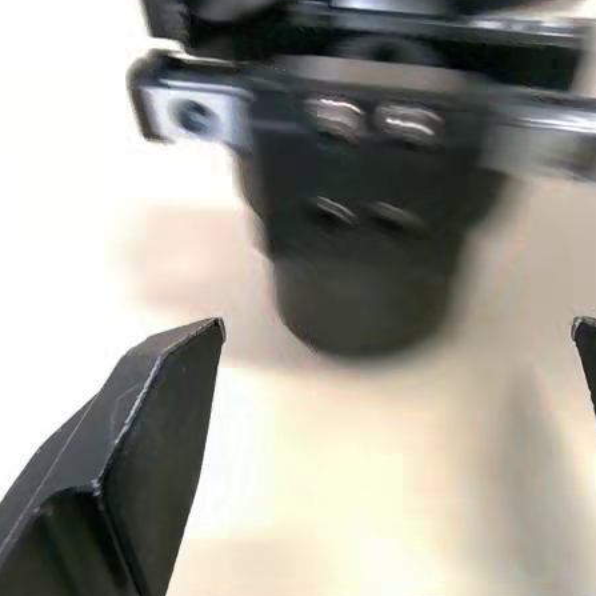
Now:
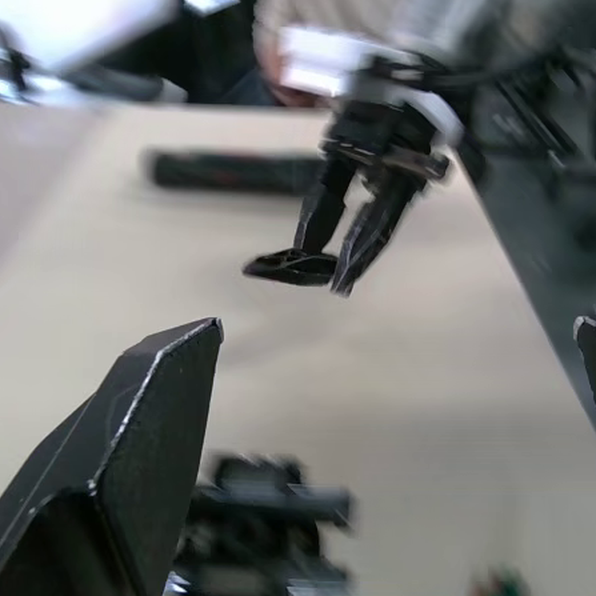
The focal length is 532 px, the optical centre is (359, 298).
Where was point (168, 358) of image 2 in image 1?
on the gripper
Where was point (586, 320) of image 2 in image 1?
on the gripper
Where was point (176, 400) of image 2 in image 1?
on the gripper
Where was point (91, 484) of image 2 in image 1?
on the gripper
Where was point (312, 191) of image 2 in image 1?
out of view
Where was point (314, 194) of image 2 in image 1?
out of view
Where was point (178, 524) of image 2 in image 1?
on the gripper
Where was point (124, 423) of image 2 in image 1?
on the gripper
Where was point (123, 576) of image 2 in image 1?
on the gripper
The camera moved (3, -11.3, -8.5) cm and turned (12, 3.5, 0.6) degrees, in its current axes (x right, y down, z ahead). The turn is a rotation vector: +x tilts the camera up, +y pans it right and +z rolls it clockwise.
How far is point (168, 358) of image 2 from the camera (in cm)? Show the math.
Match in image 1: it moves with the camera, so can't triangulate
Depth by eye ≈ 7.6 cm
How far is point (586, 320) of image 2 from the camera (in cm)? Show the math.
Match in image 1: it moves with the camera, so can't triangulate
Depth by eye ≈ 9.8 cm
